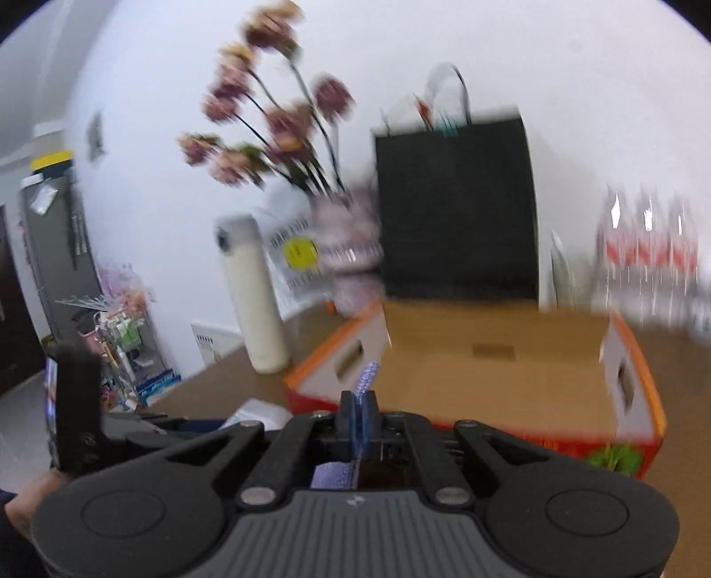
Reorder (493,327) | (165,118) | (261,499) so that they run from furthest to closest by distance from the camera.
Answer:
(165,118)
(493,327)
(261,499)

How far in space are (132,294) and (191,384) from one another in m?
1.40

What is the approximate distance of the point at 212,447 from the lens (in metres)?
0.08

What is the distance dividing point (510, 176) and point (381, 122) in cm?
28.8

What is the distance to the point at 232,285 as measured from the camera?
1.411ft

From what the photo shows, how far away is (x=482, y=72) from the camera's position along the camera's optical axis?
1.338ft

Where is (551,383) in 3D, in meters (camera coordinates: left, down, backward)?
(-0.220, 0.072, -0.325)

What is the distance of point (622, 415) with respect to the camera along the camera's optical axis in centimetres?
23.0

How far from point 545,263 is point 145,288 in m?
1.67

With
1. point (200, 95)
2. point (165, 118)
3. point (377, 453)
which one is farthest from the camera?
point (165, 118)

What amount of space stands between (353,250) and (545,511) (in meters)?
0.54

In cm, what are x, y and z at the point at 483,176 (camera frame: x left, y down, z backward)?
(-17.6, -19.9, -40.4)

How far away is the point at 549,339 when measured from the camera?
36.7 centimetres

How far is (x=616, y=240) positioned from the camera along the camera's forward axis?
1.211 feet

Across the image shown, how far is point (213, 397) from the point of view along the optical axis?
0.41 m

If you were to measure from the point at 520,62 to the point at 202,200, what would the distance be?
0.93 meters

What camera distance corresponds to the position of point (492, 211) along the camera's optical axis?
0.41 metres

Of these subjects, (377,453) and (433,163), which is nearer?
(377,453)

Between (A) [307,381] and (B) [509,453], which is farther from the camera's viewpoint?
(A) [307,381]

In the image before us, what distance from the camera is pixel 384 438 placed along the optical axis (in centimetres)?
9.6

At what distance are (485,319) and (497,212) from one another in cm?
15.1

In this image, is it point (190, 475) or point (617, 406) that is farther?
point (617, 406)

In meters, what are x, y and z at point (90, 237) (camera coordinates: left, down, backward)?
(1.919, -0.597, -1.758)
